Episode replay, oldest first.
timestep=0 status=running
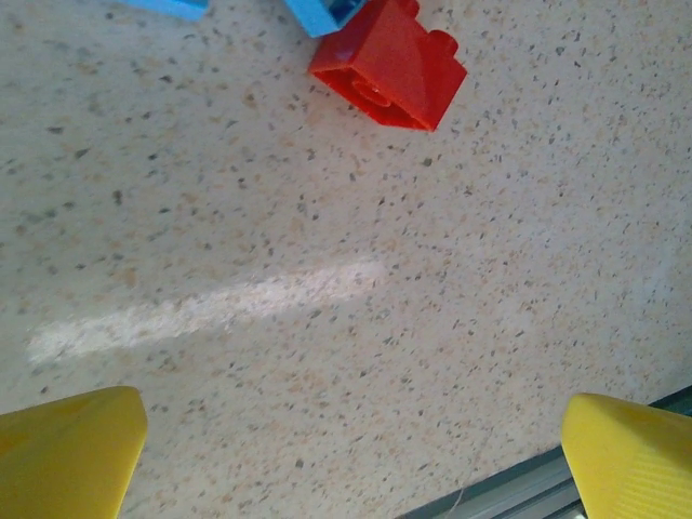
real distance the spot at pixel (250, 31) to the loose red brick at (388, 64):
4 cm
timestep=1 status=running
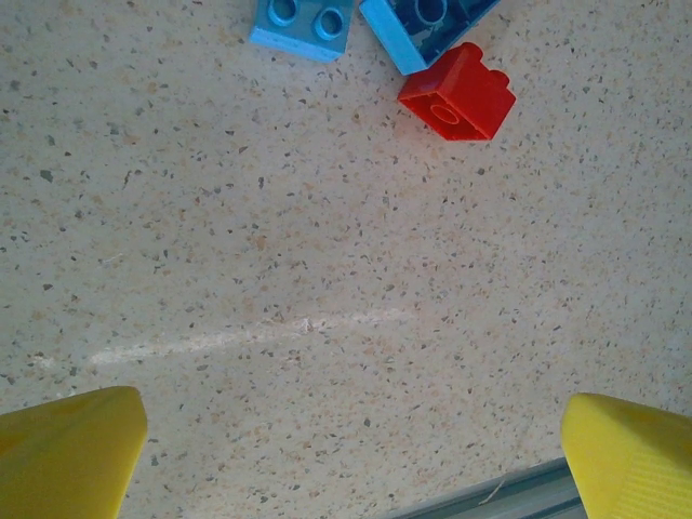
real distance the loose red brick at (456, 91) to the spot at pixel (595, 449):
12 cm
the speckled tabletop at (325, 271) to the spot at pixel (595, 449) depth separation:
11 cm
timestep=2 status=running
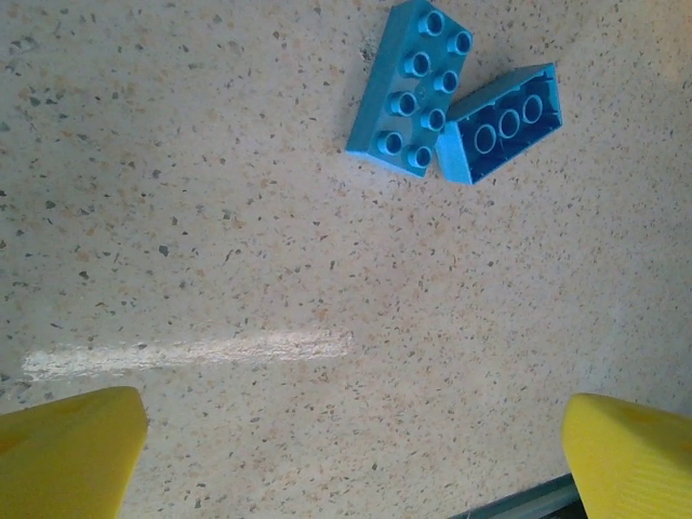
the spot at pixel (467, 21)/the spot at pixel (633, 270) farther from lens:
the spot at pixel (633, 270)
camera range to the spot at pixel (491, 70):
21 cm
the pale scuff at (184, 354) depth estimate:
17 cm
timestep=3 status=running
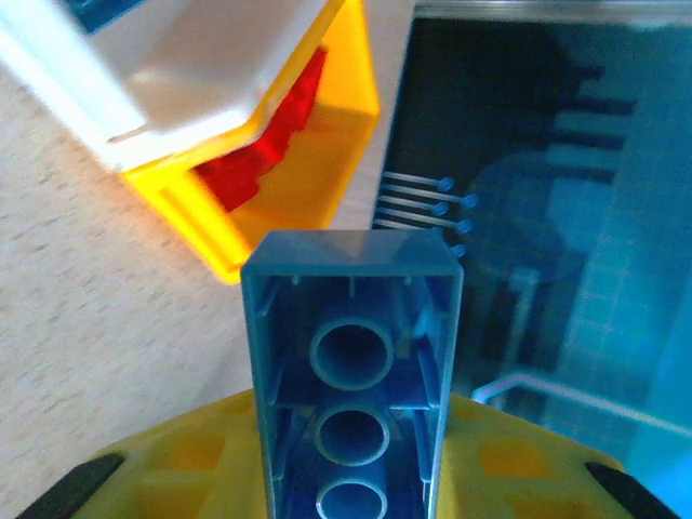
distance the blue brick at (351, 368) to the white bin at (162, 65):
21 cm
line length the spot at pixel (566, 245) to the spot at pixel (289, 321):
57 cm
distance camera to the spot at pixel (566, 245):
56 cm
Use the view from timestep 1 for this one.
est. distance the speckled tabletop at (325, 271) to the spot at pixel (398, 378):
7 cm
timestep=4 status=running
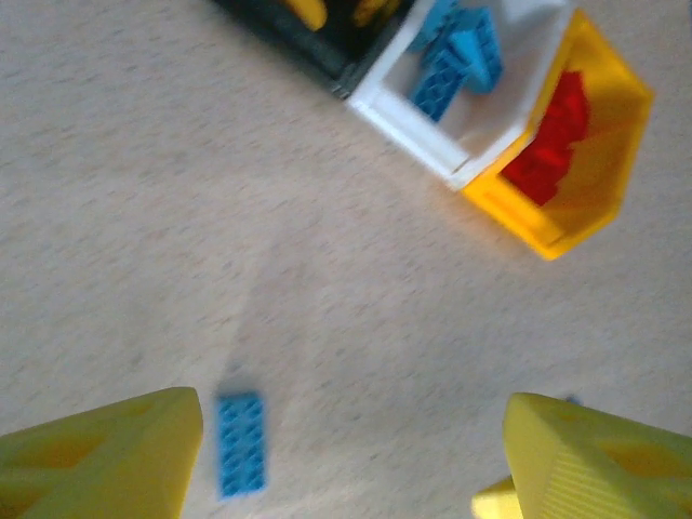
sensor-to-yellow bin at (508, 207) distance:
36 cm
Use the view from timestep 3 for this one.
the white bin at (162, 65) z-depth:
21 cm
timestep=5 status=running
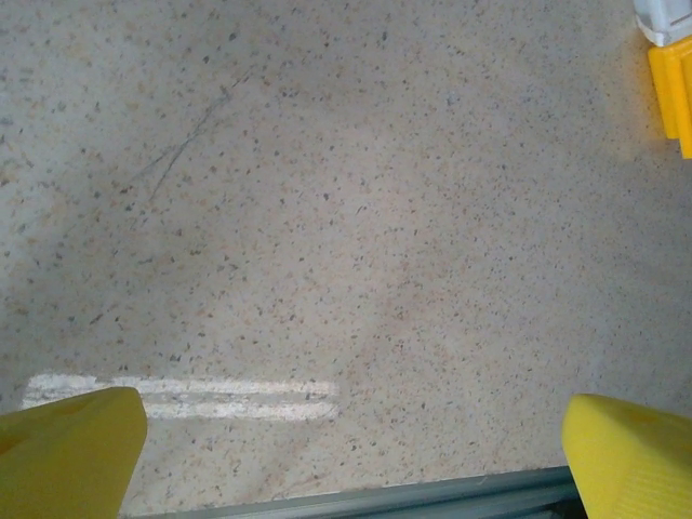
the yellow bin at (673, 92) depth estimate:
39 cm
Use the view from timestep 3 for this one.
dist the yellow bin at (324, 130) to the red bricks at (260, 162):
7 cm
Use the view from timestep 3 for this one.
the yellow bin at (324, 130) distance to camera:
34 cm
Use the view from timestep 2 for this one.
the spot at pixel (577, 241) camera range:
28 cm
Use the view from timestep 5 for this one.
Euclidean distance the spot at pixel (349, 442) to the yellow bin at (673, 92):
42 cm
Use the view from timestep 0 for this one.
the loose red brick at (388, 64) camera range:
11 cm
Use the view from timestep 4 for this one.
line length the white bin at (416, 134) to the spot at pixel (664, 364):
43 cm
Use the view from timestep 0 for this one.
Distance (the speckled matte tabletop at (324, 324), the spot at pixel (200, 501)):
9 cm
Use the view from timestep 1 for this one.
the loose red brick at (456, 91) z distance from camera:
15 cm
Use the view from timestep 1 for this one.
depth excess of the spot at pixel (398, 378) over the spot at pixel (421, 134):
3 cm
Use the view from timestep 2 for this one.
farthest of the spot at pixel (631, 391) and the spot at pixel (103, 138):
the spot at pixel (631, 391)
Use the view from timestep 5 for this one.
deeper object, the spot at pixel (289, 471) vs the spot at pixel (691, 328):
the spot at pixel (691, 328)
